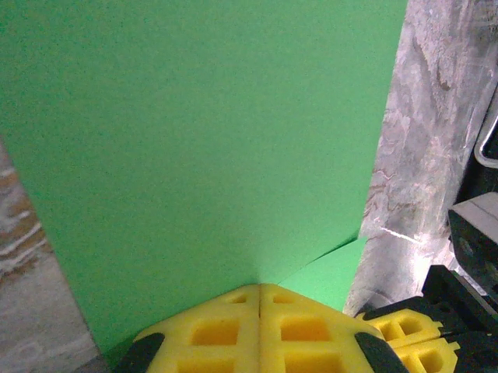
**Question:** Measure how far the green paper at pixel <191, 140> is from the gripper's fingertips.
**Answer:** 5.6 cm

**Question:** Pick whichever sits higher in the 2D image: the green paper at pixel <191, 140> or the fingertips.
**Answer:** the green paper at pixel <191, 140>

